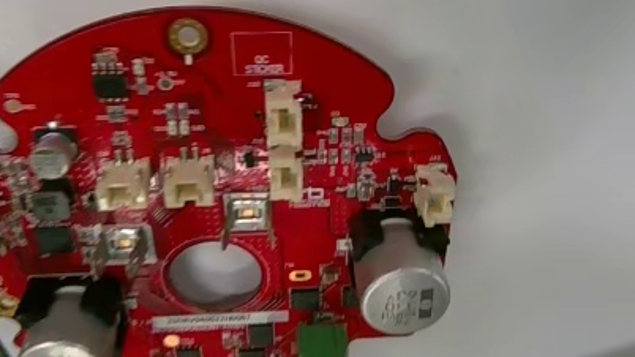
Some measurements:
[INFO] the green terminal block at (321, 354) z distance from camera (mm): 127
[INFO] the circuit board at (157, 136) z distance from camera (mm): 104
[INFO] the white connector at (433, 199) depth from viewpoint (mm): 111
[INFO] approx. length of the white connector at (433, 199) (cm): 1.0
